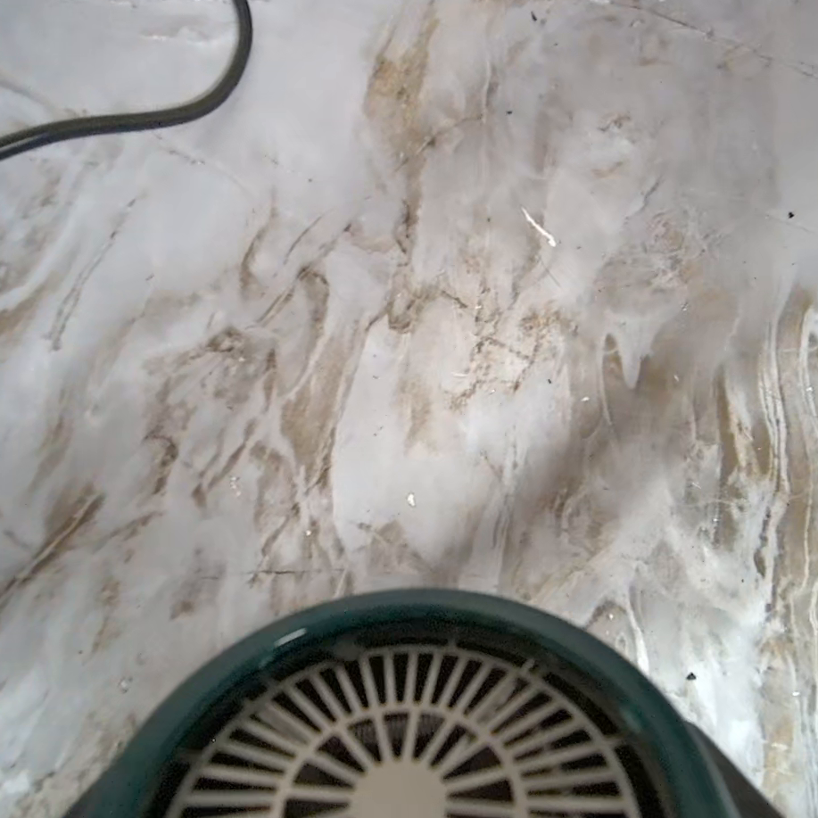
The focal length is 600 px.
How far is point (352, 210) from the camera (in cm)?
21.7
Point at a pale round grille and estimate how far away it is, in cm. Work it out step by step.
Location: (409, 792)
Opposite edges: (177, 788), (649, 788)
Span in pixels = 649 − 177 = 472 px
Real span ≈ 5.1 cm
Distance from the camera = focal length × real span / span in pixels = 600 × 5.1 / 472 = 6.5 cm
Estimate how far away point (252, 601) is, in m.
0.192
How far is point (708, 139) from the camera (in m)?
0.258
